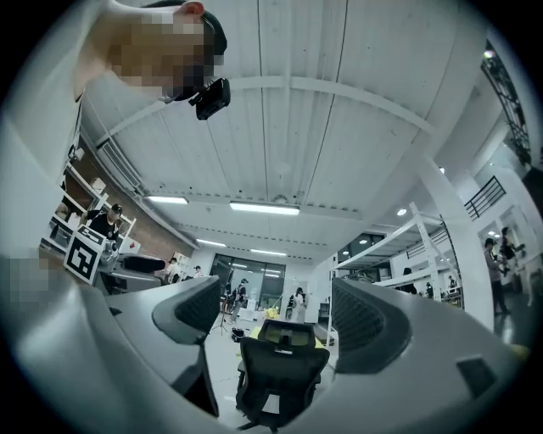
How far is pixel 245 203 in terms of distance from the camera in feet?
6.699

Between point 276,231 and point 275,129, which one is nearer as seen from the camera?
point 275,129

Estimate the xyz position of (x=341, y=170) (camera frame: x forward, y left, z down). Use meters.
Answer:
(1.591, -0.969, -0.632)

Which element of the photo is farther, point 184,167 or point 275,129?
point 184,167

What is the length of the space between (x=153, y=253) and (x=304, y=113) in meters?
5.594

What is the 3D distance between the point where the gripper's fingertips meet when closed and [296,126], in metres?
1.558

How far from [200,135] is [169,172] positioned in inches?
50.54

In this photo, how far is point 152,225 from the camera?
3.421 metres

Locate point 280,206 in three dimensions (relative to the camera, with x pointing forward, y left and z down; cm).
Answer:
(197.4, -14.0, -15.6)

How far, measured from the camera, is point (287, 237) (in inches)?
148.36

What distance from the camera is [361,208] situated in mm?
2142

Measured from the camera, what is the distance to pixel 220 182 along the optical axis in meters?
2.176

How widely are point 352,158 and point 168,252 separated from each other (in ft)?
20.165

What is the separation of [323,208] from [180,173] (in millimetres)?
2796

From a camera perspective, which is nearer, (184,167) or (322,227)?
(184,167)

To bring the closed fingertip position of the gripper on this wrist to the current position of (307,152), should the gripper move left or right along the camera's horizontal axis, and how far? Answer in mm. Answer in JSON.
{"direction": "right", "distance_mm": 458}

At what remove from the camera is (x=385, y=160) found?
127.2 centimetres

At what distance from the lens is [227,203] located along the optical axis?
8.014ft

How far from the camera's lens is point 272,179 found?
1.952 metres

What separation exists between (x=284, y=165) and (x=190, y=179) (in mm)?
1885

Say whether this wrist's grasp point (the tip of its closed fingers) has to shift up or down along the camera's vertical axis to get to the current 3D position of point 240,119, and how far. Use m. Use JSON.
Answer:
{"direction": "up", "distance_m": 1.147}

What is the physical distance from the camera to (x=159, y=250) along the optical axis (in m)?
3.738

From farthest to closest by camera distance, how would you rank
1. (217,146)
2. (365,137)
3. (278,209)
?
(278,209) → (217,146) → (365,137)

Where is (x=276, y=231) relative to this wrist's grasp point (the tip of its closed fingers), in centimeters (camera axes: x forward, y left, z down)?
(343.7, -14.0, 37.7)

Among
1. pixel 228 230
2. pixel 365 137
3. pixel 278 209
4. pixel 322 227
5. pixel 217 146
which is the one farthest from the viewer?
pixel 228 230

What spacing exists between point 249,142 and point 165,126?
1.267m

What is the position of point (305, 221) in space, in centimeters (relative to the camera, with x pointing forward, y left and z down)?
(284.2, -78.0, 11.9)
